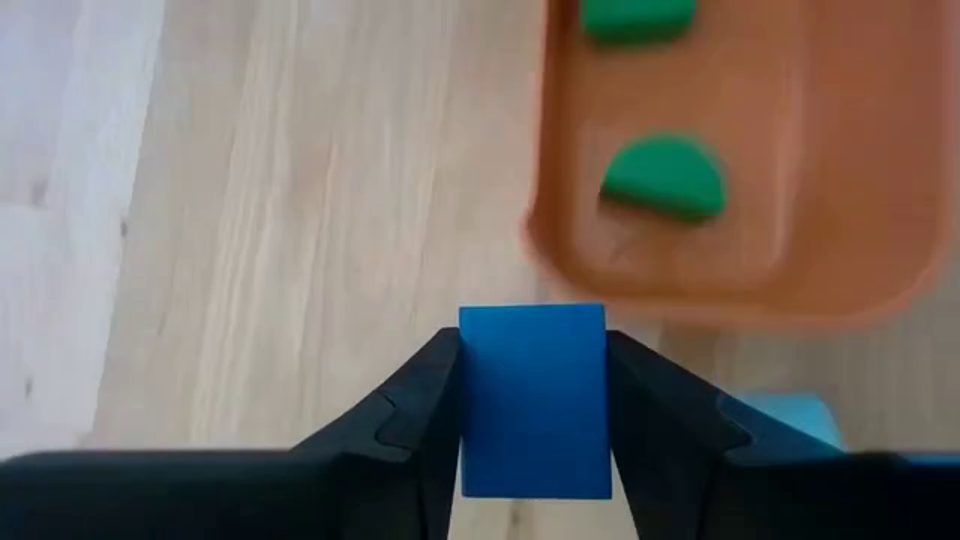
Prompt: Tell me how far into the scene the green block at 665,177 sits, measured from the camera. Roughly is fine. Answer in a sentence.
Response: Seen from the camera, the green block at 665,177 lies at a depth of 16 cm.

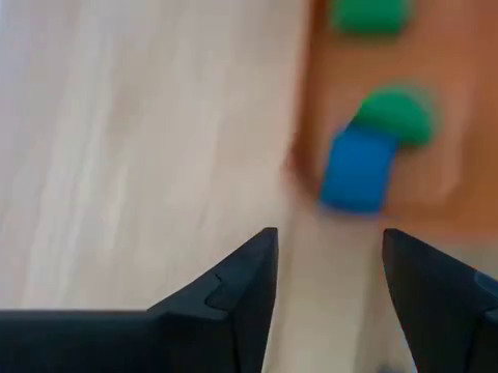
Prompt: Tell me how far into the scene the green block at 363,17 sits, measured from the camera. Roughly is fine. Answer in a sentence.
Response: Seen from the camera, the green block at 363,17 lies at a depth of 17 cm.

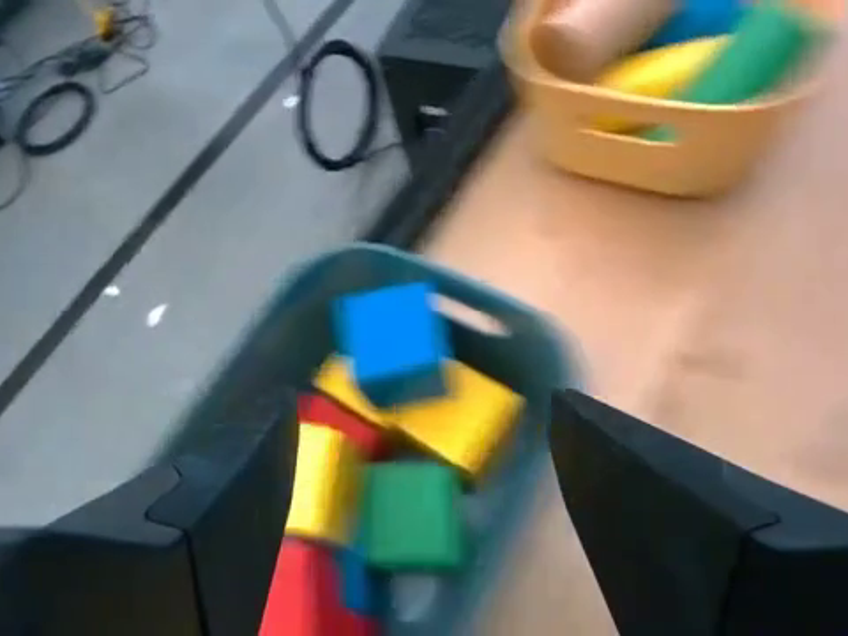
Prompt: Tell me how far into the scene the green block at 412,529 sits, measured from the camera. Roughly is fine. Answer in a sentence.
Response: Seen from the camera, the green block at 412,529 lies at a depth of 17 cm.

